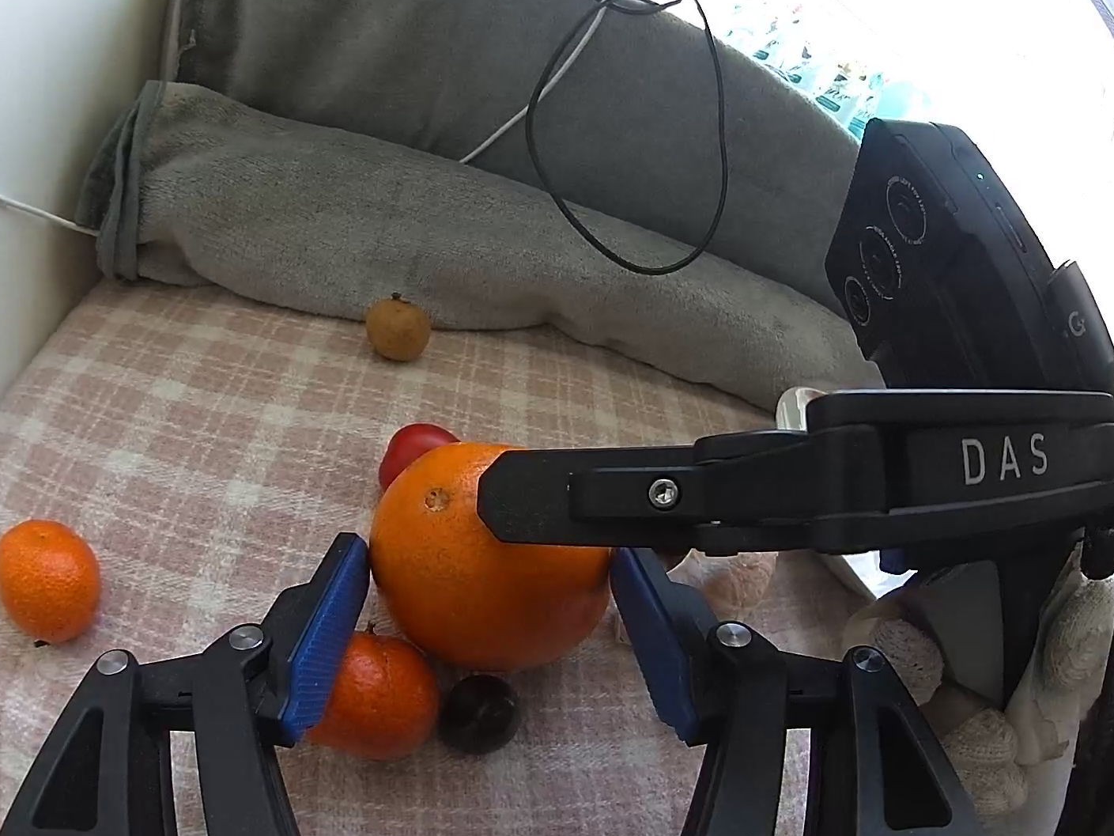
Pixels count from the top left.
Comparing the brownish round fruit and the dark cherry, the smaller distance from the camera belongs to the dark cherry.
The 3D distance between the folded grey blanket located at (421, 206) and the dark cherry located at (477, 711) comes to 21.6 centimeters.
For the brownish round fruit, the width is 3.1 centimeters.
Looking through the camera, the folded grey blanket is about 22.4 centimeters away.
